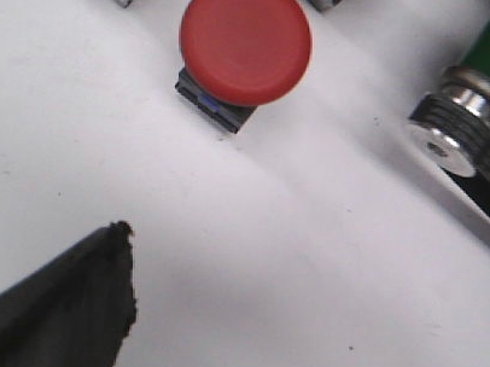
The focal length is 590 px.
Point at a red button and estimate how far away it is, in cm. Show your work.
Location: (245, 33)
Endpoints: (180, 41), (310, 41)
Size in the image = 310 − 180 = 130 px
Physical size ≈ 3.8 cm
Depth = focal length × physical size / size in the image = 590 × 3.8 / 130 = 17.2 cm
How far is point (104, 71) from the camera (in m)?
0.233
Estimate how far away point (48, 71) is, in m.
0.229
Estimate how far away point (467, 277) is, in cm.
25.5
